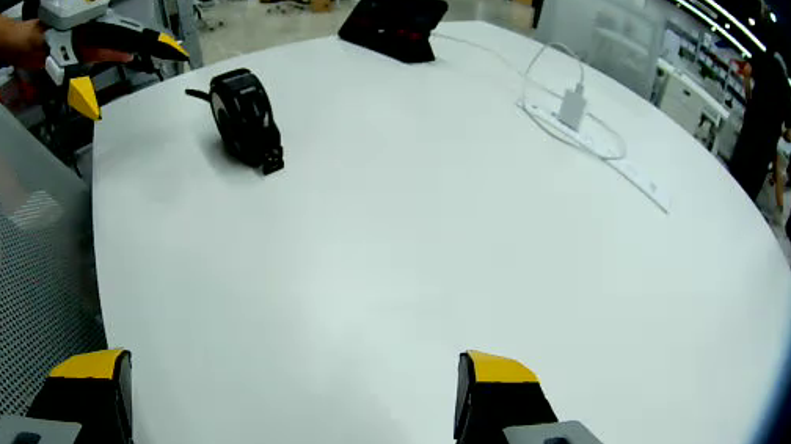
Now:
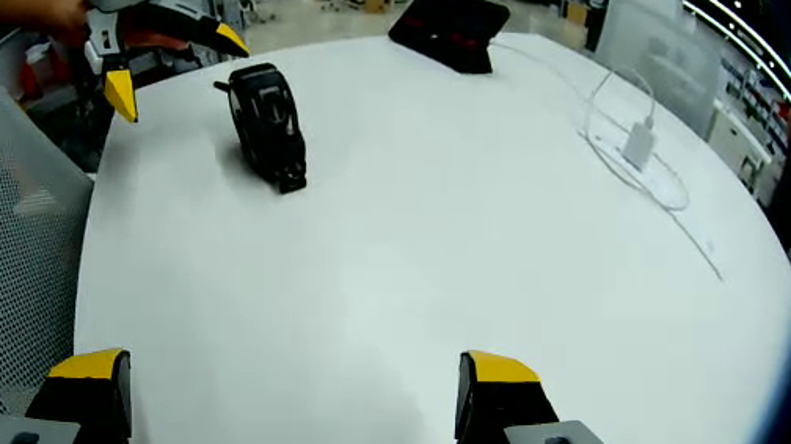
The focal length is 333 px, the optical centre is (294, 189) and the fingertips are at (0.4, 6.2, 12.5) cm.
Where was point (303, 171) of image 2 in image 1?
[280, 155]
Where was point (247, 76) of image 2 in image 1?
[227, 80]
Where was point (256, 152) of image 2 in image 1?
[239, 143]
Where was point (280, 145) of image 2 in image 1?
[259, 135]
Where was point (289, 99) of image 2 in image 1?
[264, 96]
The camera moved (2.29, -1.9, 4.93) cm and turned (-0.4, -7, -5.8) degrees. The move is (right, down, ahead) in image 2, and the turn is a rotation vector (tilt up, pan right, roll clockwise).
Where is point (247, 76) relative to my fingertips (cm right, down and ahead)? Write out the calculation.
Same point in image 1: (227, 80)
Lens distortion: small
With the camera's turn undone = (227, 80) rotated by (0.4, 7, 5.8) degrees = (280, 75)
Parallax in x = 280 − 247 = 33 px
Pixels from centre = 280 − 294 = -14 px
Depth = (focal length × move right − pixels from centre × move ahead) ÷ parallax = (333 × 2.29 − (-14) × 4.93) ÷ 33 = (762.57 − (-69.02)) ÷ 33 = 831.59 ÷ 33 = 25.2 cm
Right of the camera ≈ -3.8 cm
Down from the camera ≈ -9.1 cm
From the fingertips = (right, down, depth) − fingertips = (-3.8, -9.1, 25.2) − (0.4, 6.2, 12.5) = (-4.2, -15.3, 12.7) cm
If I closed now, would that point be between the fingertips? no
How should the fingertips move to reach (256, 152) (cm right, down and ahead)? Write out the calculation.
Same point in image 1: (239, 143)
Lens distortion: small
With the camera's turn undone = (239, 143) rotated by (0.4, 7, 5.8) degrees = (285, 138)
Parallax in x = 285 − 256 = 29 px
Pixels from centre = 285 − 294 = -9 px
Depth = (focal length × move right − pixels from centre × move ahead) ÷ parallax = (333 × 2.29 − (-9) × 4.93) ÷ 29 = (762.57 − (-44.37)) ÷ 29 = 806.94 ÷ 29 = 27.8 cm
Right of the camera = (x − centre x) × depth ÷ focal length = (256 − 294) × 27.8 ÷ 333 = -3.2 cm
Down from the camera = (y − centre y) × depth ÷ focal length = (152 − 189) × 27.8 ÷ 333 = -3.1 cm
From the fingertips = (right, down, depth) − fingertips = (-3.2, -3.1, 27.8) − (0.4, 6.2, 12.5) = (-3.6, -9.3, 15.3) cm
If I closed now, would that point be between the fingertips? no
